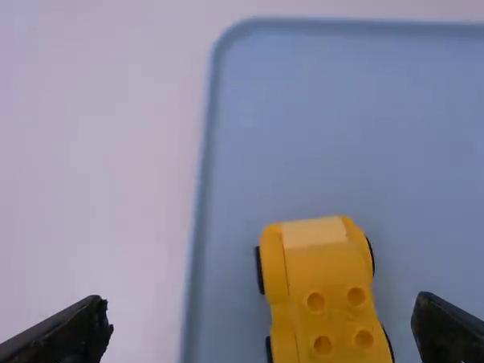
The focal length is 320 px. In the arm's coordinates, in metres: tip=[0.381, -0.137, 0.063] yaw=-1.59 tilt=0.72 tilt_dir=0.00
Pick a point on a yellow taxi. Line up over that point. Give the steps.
Yellow taxi: pixel (325, 298)
Going straight down, the gripper lands at: (263, 300)
Gap right in the image ≈ 0.027 m
Gap up in the image ≈ 0.002 m
Image right, in the arm's axes = (cos(yaw), sin(yaw)) = (cos(-1.59), sin(-1.59)) = (-0.019, -1.000)
Image up, in the arm's axes = (-sin(yaw), cos(yaw)) = (1.000, -0.019)
Move = gap right × image right + gap up × image up = 0.027 × (-0.019, -1.000) + 0.002 × (1.000, -0.019) = (0.001, -0.027) m
Target = tip + move = (0.381, -0.137) + (0.001, -0.027) = (0.382, -0.164) m
Length of the move = √(0.001² + (-0.027)²) = 0.027 m
Already lined up (within 0.02 m)? 0.027 ≥ 0.02, so no
